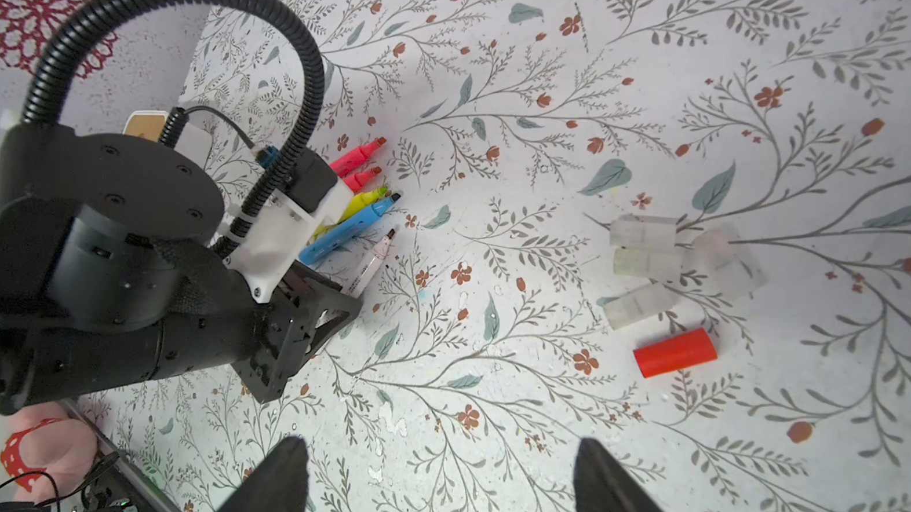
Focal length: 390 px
Is the white pen at (372, 261) located on the left relative to the gripper in this image?
yep
How much lateral travel brings the tool tip in line with the yellow pen at (372, 196) in centimeters? Digits only. Use signs: + is right.
-5.8
Relative to my fingertips, how far to the side is the red cap at (685, 351) in centimeters? Digits only. Count right as positive.
+13.4
